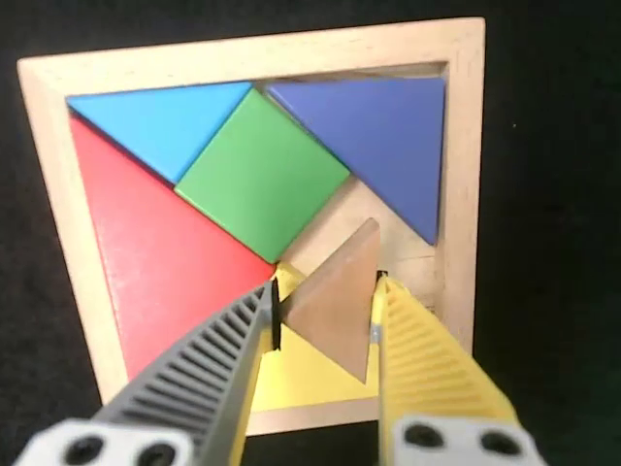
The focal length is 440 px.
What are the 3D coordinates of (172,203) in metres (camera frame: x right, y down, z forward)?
(-0.036, -0.007, 0.125)

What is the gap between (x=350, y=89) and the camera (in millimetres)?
121

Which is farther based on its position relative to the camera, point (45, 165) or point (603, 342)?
point (603, 342)

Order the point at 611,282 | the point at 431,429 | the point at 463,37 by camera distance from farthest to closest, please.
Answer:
1. the point at 611,282
2. the point at 463,37
3. the point at 431,429

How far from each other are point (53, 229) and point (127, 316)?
1.28 inches

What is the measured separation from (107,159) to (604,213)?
147 mm

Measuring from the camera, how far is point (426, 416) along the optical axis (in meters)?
0.076

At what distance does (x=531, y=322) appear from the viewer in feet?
0.473

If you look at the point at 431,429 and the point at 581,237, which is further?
the point at 581,237

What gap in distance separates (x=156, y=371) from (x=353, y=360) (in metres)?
0.055

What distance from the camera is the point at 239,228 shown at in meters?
0.128

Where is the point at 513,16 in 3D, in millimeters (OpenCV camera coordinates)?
(58, -57, 119)

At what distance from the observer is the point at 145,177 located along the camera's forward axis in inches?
4.83

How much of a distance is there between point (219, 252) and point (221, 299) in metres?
0.015

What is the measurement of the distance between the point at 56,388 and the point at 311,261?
89 millimetres

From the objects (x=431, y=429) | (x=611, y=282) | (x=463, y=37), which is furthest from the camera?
(x=611, y=282)

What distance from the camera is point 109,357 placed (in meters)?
0.137

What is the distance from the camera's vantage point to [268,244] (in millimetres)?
130

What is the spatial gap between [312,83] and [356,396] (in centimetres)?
10.0

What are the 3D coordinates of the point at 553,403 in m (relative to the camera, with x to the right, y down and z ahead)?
(0.088, 0.061, 0.153)

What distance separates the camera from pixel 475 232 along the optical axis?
13.3 cm

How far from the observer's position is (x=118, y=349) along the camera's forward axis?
136 mm
